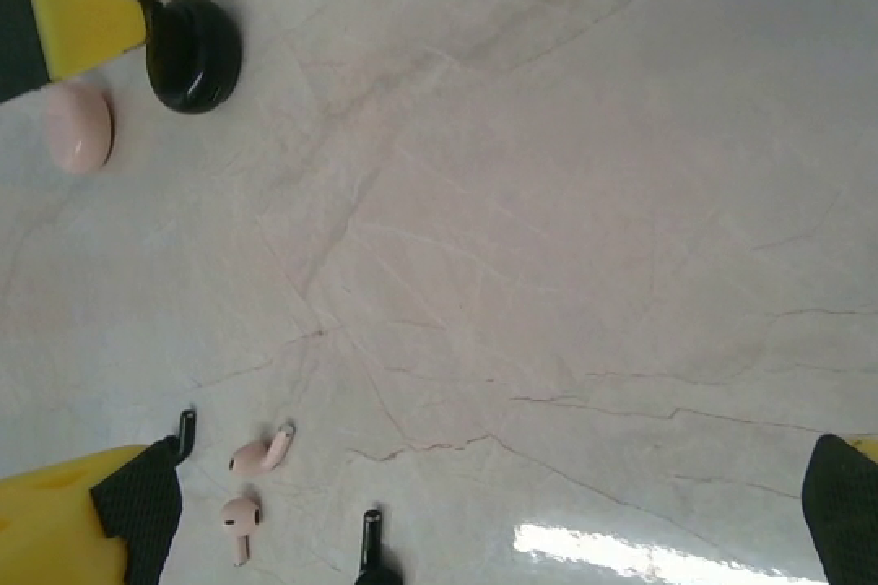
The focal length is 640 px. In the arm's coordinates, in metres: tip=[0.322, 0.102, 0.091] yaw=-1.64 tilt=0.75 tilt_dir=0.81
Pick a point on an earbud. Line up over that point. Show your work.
Earbud: pixel (254, 459)
Spot straight below the gripper: (682, 369)
Gap right in the picture: about -0.175 m
Gap up in the picture: about -0.057 m
Picture right, in the arm's axes = (cos(yaw), sin(yaw)) = (cos(-1.64), sin(-1.64)) = (-0.069, -0.998)
Picture up, in the arm's axes = (-sin(yaw), cos(yaw)) = (0.998, -0.069)
Move = gap right * picture right + gap up * picture up = -0.175 * (-0.069, -0.998) + (-0.057) * (0.998, -0.069) = (-0.045, 0.179) m
Target = tip + move = (0.322, 0.102) + (-0.045, 0.179) = (0.277, 0.281) m
Length of the move = sqrt((-0.045)^2 + 0.179^2) = 0.185 m
Already lined up (within 0.02 m)? 0.185 >= 0.02, so no
